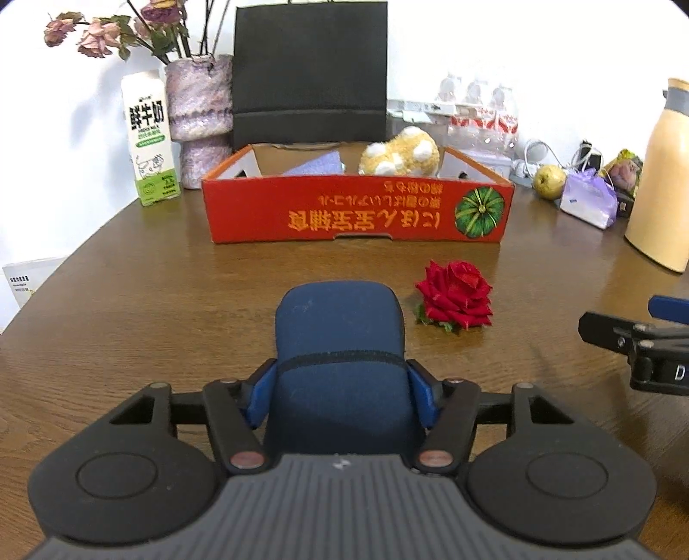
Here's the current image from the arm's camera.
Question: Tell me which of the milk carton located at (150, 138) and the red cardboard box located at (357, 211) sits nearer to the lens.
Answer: the red cardboard box

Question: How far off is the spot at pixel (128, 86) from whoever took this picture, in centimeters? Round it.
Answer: 35 cm

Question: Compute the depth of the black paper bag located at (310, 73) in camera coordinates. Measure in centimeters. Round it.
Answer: 43 cm

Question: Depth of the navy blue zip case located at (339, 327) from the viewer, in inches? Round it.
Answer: 6 in

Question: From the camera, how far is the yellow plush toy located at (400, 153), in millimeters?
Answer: 352 mm

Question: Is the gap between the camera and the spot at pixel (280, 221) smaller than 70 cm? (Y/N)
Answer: Y

